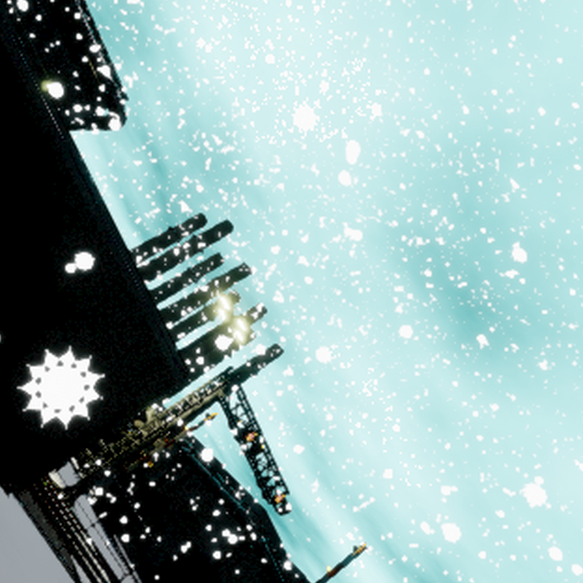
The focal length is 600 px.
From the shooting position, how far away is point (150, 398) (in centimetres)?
856

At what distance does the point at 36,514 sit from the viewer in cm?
1497

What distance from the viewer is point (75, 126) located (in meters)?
45.3

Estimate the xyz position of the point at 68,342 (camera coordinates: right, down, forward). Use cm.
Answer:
(-297, 67, 775)

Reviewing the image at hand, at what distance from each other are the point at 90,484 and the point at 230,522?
91.7ft

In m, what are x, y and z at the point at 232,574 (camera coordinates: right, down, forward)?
(-5.07, 23.10, 49.48)

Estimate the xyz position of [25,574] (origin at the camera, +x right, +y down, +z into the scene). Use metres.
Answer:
(-5.37, 5.64, 11.86)

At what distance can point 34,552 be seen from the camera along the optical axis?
12.9 meters

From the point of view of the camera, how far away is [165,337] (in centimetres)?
854

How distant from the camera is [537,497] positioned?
3.71 meters

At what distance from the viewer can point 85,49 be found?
114 feet

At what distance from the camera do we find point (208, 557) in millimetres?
47095

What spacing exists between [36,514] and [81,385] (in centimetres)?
1585

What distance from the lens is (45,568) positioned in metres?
13.2
